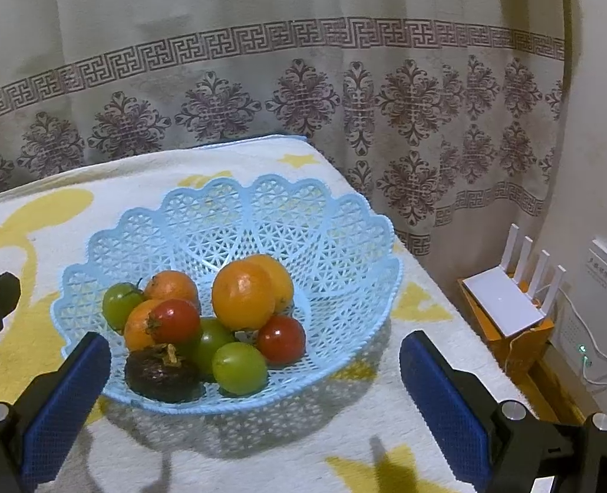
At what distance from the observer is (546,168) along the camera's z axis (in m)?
0.729

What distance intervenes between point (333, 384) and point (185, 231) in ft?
0.573

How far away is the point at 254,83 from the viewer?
0.558 m

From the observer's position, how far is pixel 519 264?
2.825 feet

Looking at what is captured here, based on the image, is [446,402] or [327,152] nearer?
[446,402]

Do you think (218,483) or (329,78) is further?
(329,78)

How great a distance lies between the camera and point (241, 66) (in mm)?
535

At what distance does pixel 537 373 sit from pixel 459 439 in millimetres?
1062

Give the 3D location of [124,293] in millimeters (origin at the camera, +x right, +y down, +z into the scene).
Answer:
(-111, 30, 207)

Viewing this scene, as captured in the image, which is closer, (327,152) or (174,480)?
(174,480)

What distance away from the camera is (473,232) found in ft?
2.885

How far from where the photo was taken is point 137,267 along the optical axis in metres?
0.258

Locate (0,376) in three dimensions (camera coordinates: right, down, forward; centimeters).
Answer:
(-22.6, 10.5, 19.2)

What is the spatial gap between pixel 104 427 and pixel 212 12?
1.856 feet

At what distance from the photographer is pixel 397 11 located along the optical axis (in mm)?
473

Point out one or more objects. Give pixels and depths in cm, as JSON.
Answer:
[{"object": "router", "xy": [507, 296], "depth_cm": 84.7}, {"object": "curtain", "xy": [196, 55], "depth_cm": 50.8}, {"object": "fruits", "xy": [208, 325], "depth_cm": 19.4}, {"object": "towel", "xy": [256, 485], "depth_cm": 14.5}, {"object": "basket", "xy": [231, 225], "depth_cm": 30.0}]

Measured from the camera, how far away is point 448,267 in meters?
0.906

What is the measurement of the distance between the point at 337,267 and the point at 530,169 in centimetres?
78.7
